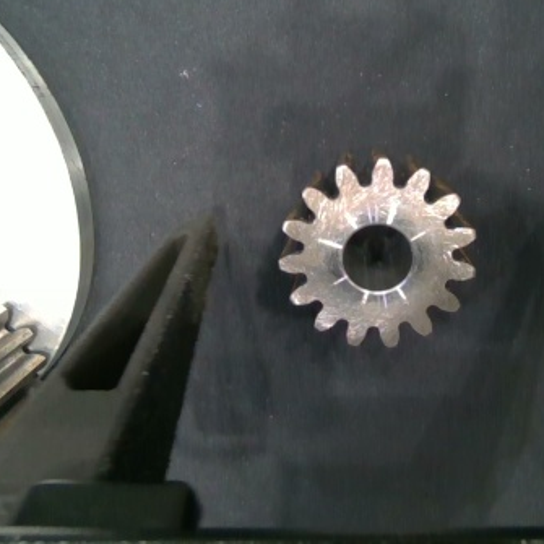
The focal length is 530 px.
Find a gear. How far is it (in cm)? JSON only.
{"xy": [377, 265], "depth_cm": 13.1}
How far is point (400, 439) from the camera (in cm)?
15.4
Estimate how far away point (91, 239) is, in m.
0.137
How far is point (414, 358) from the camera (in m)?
0.145
